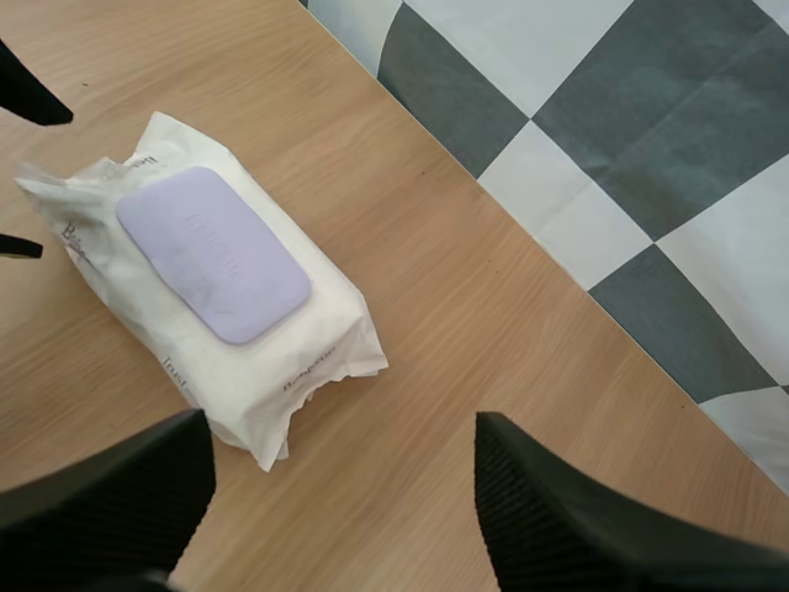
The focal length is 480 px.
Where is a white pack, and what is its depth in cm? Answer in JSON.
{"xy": [250, 387], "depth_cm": 26.5}
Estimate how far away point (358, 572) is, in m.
0.305
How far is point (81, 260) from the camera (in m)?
0.287
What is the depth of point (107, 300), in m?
0.277
